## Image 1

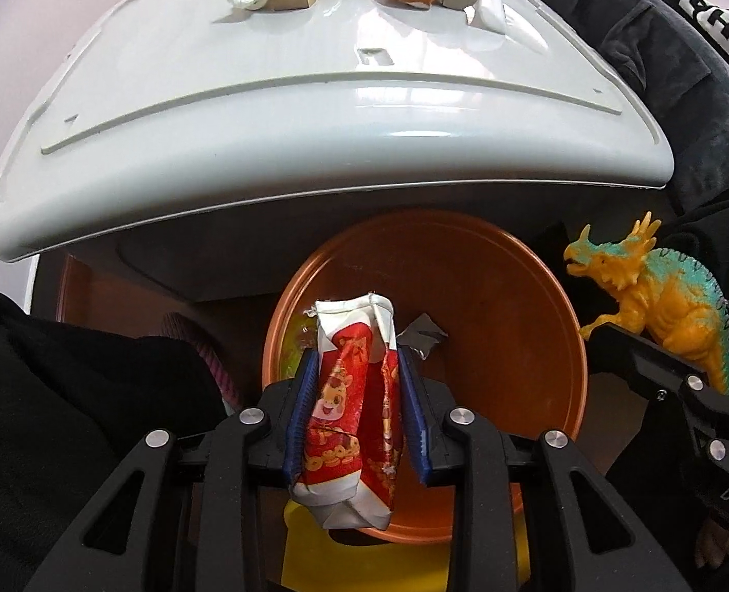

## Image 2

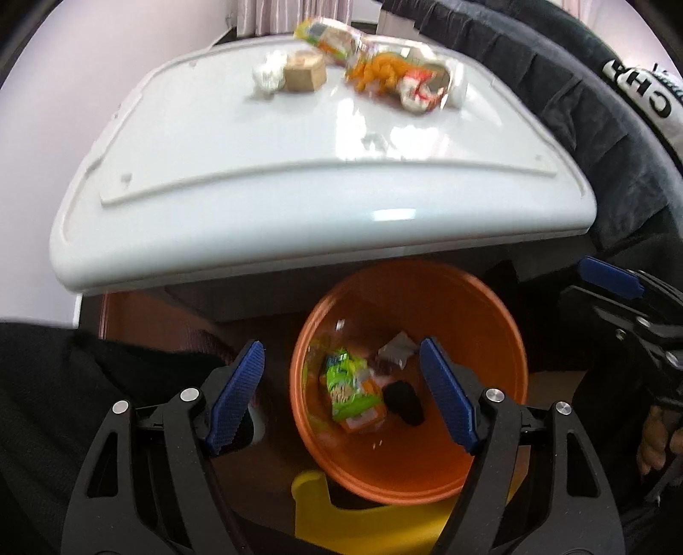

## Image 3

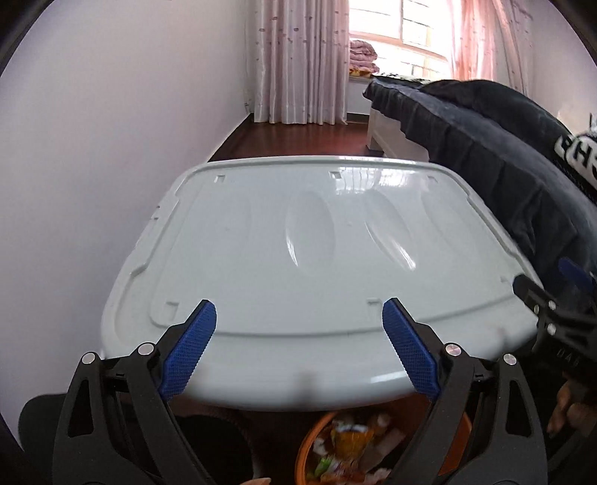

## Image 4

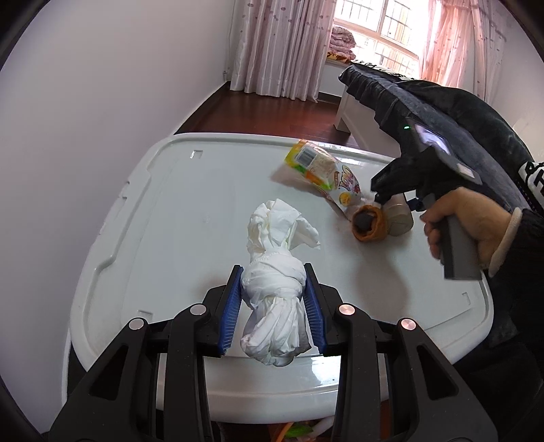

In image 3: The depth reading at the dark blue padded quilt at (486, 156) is 35.8 centimeters.
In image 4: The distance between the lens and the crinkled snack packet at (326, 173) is 29.0 centimeters.
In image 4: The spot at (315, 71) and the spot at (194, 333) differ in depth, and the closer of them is the spot at (194, 333).
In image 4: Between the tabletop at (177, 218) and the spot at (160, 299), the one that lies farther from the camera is the tabletop at (177, 218).
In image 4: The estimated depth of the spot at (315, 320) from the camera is 8.0 centimeters.
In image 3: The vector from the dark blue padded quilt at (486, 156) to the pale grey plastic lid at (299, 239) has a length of 46.0 centimeters.
